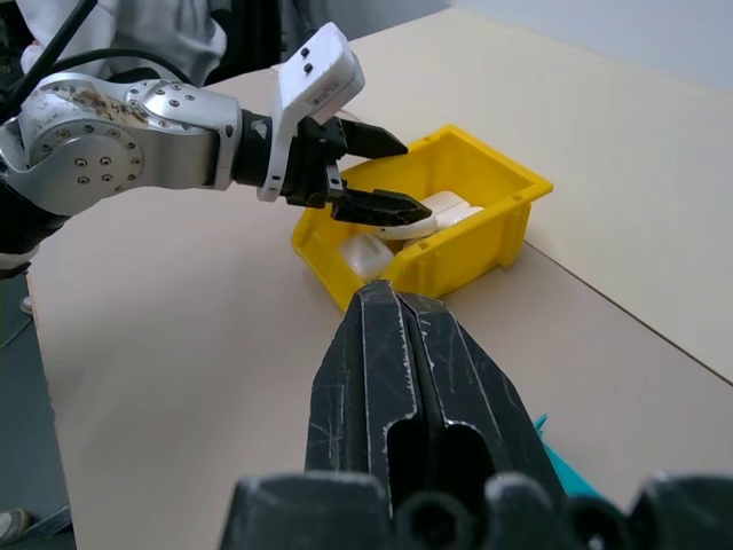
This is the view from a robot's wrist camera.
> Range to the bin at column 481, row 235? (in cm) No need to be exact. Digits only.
33
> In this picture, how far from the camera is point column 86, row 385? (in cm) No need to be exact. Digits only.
33
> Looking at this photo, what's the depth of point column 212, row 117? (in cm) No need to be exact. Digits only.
28
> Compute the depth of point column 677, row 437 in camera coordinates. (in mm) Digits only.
283
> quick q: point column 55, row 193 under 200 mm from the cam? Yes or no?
no
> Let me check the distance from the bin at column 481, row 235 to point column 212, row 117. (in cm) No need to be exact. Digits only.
20
